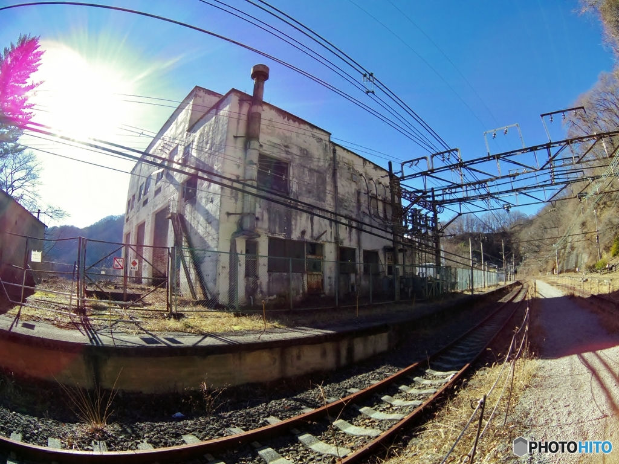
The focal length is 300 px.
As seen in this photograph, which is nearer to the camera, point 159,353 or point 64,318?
point 159,353

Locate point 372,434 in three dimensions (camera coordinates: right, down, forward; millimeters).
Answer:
(929, 3002, 4484)

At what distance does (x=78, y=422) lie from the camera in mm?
4598

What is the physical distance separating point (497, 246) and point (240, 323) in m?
81.0

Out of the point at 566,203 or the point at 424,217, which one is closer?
the point at 424,217

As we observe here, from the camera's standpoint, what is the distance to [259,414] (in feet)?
16.9

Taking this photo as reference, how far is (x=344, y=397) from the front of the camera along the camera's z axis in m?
5.71

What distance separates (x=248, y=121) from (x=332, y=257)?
26.4ft

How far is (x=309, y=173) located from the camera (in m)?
16.1

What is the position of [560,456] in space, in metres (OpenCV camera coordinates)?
(2.93, 2.62, 3.52)

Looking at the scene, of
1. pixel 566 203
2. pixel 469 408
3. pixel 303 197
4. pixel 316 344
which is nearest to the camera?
pixel 469 408

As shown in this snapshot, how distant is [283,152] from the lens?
49.2ft

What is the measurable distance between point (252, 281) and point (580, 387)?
1023cm

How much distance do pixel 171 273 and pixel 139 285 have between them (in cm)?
927

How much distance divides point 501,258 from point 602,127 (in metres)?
61.6

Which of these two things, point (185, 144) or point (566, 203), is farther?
point (566, 203)

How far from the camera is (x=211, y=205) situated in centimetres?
1288

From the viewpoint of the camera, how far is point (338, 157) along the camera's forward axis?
59.9ft

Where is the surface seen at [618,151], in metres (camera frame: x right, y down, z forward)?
(13.03, -3.37, 12.73)

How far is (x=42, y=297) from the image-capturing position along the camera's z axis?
11.3m

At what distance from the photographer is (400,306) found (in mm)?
15992

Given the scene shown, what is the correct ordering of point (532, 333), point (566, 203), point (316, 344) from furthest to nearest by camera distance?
point (566, 203)
point (532, 333)
point (316, 344)

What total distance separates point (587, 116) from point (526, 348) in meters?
18.4
